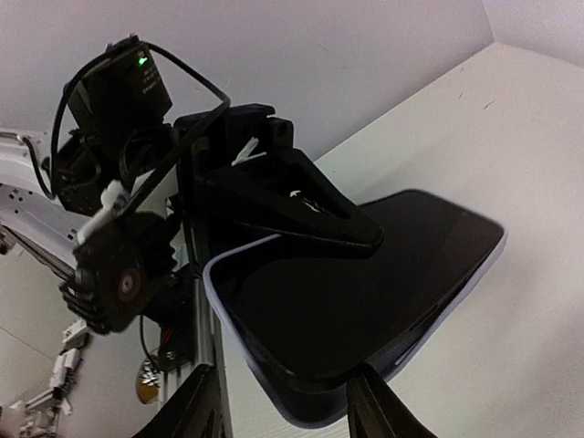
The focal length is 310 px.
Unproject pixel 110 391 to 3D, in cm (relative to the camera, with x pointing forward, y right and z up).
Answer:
(45.8, -32.2, -31.8)

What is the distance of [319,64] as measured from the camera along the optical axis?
0.48 meters

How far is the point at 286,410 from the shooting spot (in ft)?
0.26

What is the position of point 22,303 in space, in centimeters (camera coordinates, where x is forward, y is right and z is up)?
(106.1, -121.5, -38.7)

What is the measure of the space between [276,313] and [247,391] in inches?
11.26

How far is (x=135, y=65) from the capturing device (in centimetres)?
16.5

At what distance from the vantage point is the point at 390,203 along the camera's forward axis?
16.8cm

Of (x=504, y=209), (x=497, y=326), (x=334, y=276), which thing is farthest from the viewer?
(x=504, y=209)

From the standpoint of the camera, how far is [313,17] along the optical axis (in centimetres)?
43.2

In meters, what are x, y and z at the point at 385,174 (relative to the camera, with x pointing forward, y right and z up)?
(0.430, 0.143, 0.064)

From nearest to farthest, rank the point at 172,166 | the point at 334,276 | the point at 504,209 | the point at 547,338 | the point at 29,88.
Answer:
the point at 334,276 → the point at 172,166 → the point at 547,338 → the point at 504,209 → the point at 29,88

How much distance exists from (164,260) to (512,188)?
0.35m

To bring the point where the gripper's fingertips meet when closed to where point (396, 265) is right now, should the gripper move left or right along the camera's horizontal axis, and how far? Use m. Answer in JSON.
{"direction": "right", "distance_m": 0.045}

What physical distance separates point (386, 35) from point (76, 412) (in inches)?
37.85

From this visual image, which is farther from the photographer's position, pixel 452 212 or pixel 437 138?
pixel 437 138

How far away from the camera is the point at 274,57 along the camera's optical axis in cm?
46.0

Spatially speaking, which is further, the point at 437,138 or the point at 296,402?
the point at 437,138

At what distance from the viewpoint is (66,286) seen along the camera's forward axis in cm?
10.0

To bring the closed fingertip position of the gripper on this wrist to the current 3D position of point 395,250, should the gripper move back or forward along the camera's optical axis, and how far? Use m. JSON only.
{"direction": "forward", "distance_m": 0.036}

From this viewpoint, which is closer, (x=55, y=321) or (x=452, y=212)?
(x=452, y=212)

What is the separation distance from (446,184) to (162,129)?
0.32 meters

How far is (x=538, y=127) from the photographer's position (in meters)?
0.31

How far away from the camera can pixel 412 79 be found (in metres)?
0.52

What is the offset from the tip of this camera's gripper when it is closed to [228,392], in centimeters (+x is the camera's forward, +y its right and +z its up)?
(24.6, -6.9, -15.9)

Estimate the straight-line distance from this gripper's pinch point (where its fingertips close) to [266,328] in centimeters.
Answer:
1.9

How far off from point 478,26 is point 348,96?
0.34 metres

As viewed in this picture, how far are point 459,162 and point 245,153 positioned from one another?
1.033ft
